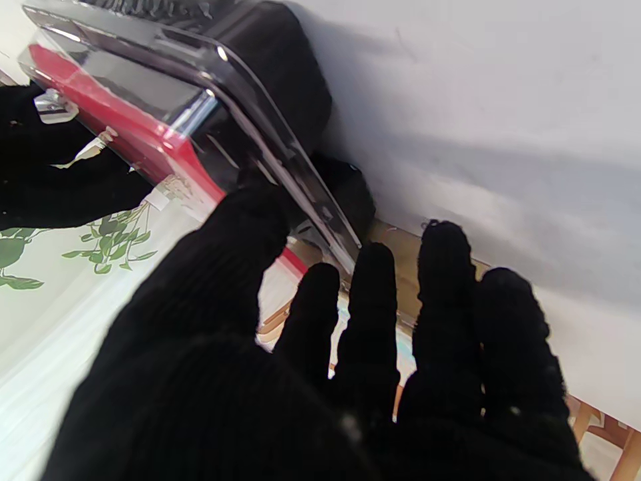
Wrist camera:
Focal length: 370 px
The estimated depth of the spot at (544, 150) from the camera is 11.0cm.
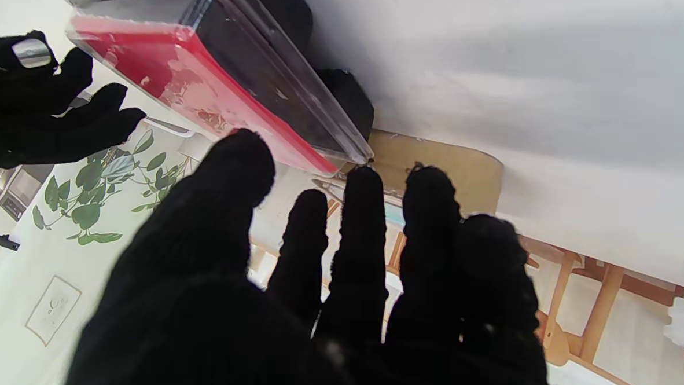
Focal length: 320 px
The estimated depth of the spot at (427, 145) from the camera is 23.9cm.
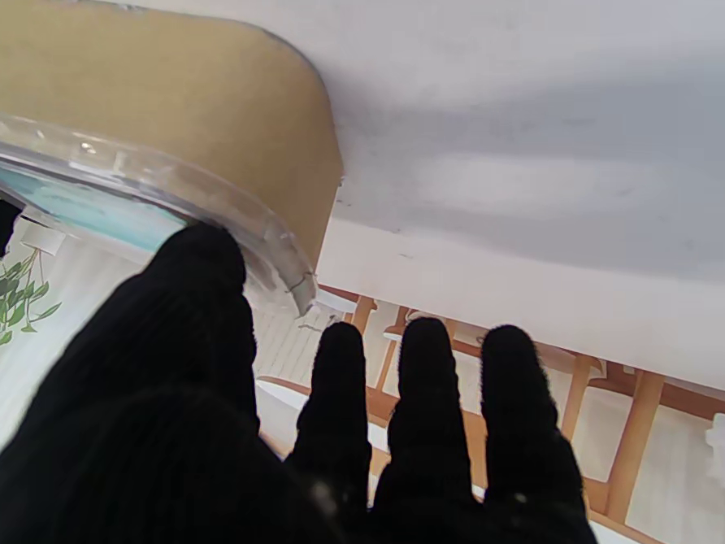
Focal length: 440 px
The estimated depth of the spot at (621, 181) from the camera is 14.6cm.
